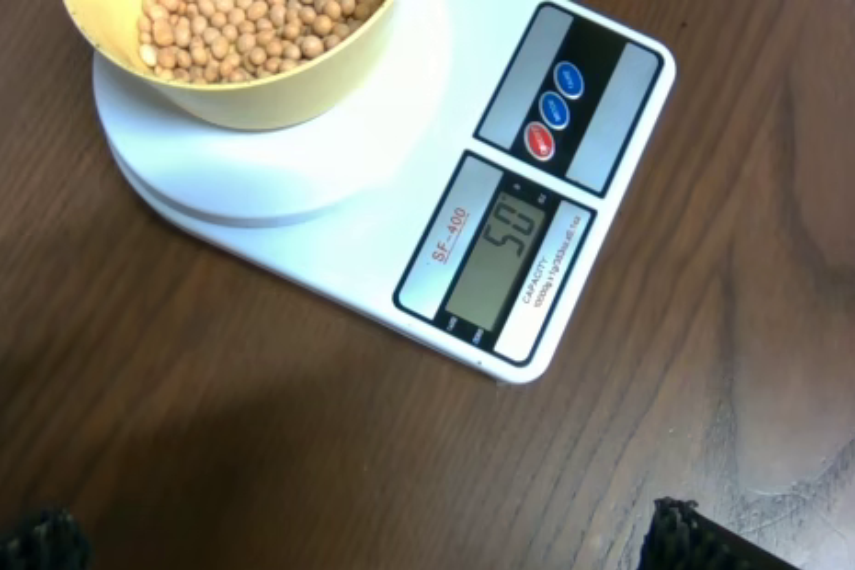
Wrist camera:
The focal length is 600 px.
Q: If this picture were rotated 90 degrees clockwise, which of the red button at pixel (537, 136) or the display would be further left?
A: The display
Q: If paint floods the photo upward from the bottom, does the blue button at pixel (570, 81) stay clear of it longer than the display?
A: Yes
